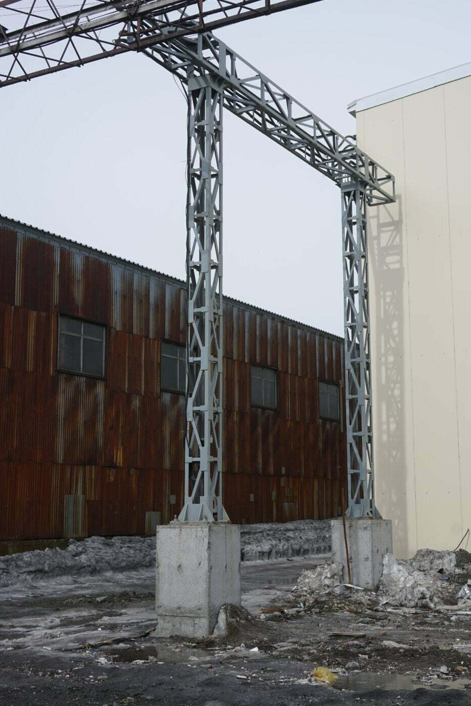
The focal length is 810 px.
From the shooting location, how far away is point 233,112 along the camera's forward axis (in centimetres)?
1497

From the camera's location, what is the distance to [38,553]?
20.7 meters

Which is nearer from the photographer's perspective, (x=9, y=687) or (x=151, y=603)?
(x=9, y=687)

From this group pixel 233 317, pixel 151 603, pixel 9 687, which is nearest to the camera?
pixel 9 687

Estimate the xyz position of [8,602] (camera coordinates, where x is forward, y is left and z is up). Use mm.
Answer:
(17027, 4646, -5129)

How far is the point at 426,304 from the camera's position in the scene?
62.6 feet

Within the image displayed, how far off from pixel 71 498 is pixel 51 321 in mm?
4862

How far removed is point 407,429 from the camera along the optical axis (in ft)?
62.2

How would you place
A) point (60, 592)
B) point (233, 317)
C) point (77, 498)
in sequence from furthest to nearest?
1. point (233, 317)
2. point (77, 498)
3. point (60, 592)

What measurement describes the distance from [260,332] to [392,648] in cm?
2107

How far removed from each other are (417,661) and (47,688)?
14.0ft

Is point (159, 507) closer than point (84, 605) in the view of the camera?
No

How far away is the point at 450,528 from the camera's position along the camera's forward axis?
18.1 m

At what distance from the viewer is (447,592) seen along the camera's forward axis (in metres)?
15.5

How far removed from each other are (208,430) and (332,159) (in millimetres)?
8177

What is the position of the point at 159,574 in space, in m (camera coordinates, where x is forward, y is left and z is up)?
(11.91, 1.09, -3.22)

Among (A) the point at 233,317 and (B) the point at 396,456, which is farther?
(A) the point at 233,317

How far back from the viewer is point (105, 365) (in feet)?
78.4

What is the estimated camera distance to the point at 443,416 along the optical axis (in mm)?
18465

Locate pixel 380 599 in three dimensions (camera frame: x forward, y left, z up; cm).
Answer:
(1559, -279, -473)

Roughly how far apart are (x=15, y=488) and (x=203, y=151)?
37.0 feet

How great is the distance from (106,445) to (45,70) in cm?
1189

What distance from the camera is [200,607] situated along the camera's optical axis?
11425 mm
